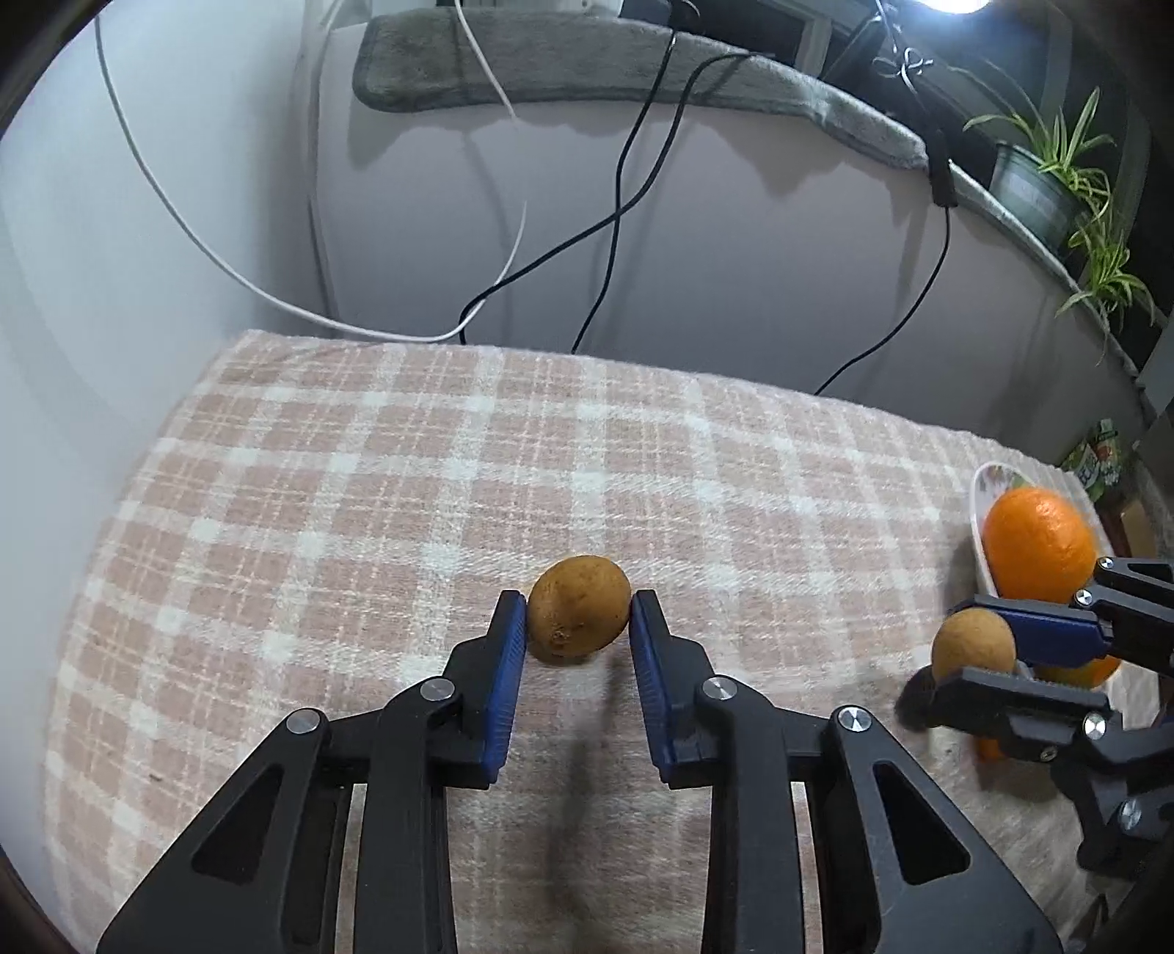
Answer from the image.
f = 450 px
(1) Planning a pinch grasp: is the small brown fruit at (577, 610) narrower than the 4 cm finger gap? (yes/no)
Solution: Yes.
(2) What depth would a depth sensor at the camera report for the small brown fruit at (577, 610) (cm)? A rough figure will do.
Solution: 11 cm.
